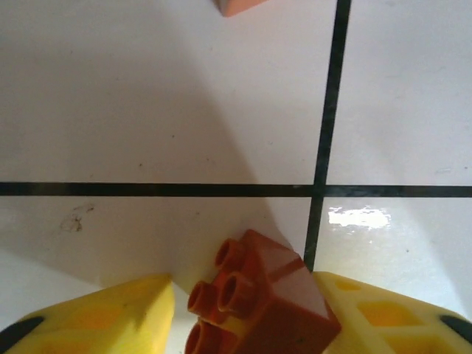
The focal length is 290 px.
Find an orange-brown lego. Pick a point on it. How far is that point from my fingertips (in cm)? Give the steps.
Where the fingertips would meet: pixel (239, 284), depth ≈ 9.4 cm
Orange-brown lego: pixel (262, 305), depth ≈ 5.9 cm
Forward = object depth - fingertip depth = 5.9 - 9.4 = -3.5 cm
Right of the fingertips ≈ 0.4 cm
Down from the fingertips ≈ -0.8 cm
Distance = sqrt(forward^2 + right^2 + down^2) = sqrt((-3.5)^2 + 0.4^2 + (-0.8)^2) = 3.6 cm
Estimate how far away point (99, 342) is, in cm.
5.6
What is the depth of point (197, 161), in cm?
8.0
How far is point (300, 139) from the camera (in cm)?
8.2
